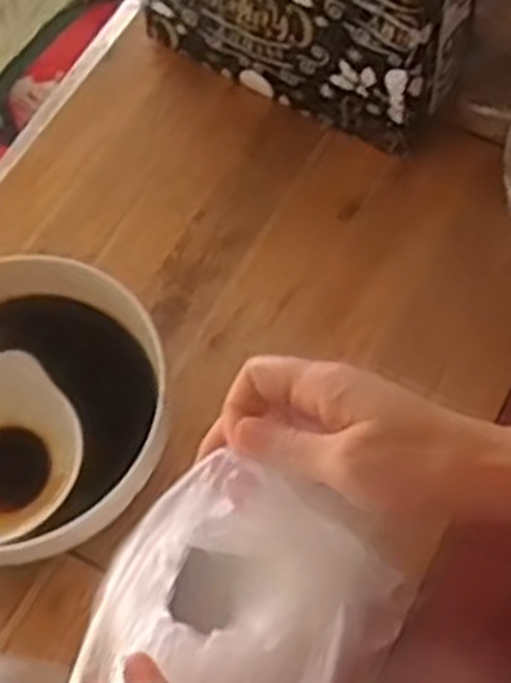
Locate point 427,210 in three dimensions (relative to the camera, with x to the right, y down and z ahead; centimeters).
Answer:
(12.4, -9.4, 69.7)

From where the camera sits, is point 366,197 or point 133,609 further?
point 366,197

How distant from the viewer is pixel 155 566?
41.9cm

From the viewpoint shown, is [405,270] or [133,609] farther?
[405,270]

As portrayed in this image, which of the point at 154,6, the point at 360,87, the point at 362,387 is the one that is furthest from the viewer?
the point at 154,6

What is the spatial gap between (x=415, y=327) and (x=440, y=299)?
0.086 feet

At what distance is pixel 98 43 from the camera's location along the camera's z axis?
0.785 metres

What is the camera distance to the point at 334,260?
2.261ft

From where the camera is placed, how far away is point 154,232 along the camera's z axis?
0.708 metres

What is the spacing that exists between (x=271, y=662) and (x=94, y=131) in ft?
1.438

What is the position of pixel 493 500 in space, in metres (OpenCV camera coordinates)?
(0.098, 0.065, 0.400)

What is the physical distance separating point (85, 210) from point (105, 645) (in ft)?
1.278

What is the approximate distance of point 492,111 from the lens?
0.713 meters

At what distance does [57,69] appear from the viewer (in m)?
1.423

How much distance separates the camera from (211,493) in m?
0.429

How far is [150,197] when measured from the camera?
72.1 centimetres

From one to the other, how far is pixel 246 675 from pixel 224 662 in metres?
0.012

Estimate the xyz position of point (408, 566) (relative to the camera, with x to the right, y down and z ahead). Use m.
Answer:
(0.089, 0.130, 0.567)

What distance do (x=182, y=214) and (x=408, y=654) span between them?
34.1 centimetres

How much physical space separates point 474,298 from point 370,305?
0.236 ft

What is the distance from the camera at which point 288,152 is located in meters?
0.731

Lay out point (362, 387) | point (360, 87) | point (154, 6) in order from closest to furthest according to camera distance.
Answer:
point (362, 387) → point (360, 87) → point (154, 6)
